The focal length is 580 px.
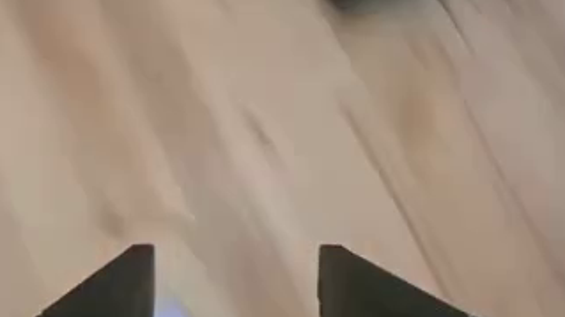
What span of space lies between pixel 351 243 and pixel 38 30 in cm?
22.4

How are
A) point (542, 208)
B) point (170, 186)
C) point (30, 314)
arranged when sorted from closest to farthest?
1. point (30, 314)
2. point (170, 186)
3. point (542, 208)

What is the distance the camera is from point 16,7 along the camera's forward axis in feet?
1.076

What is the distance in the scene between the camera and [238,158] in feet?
1.107

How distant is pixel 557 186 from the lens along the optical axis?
388mm

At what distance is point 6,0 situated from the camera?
0.328 m

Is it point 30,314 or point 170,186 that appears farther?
point 170,186

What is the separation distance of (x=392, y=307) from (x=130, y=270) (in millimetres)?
40

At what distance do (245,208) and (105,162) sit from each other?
84 millimetres

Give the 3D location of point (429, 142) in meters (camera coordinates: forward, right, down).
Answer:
(0.374, 0.088, -0.010)

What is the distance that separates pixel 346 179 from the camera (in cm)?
35.2

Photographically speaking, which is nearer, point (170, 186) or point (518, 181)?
point (170, 186)

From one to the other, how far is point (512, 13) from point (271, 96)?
184 millimetres

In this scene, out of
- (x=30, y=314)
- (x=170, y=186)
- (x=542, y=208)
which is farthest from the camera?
(x=542, y=208)

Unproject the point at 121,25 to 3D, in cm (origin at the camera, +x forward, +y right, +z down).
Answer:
(34.3, -9.9, -8.2)

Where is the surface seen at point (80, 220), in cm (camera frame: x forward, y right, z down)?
(30.1, -11.1, 3.4)

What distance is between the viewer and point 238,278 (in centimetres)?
31.6

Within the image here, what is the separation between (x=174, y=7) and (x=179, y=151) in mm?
95

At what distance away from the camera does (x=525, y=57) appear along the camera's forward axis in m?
0.413

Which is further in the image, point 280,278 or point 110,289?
point 280,278

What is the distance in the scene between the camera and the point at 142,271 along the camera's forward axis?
3.53 inches

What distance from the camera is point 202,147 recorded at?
334mm

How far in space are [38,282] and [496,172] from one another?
0.280m
